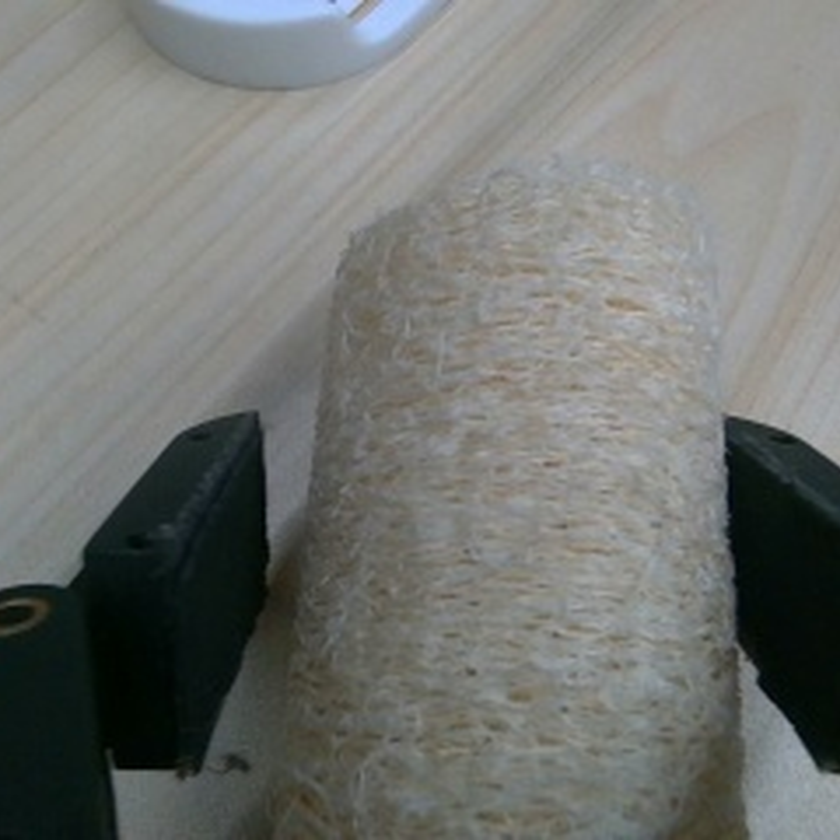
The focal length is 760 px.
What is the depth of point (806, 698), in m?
0.075
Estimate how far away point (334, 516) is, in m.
0.078
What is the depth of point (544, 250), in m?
0.077
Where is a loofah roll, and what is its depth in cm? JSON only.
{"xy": [512, 666], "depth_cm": 6.3}
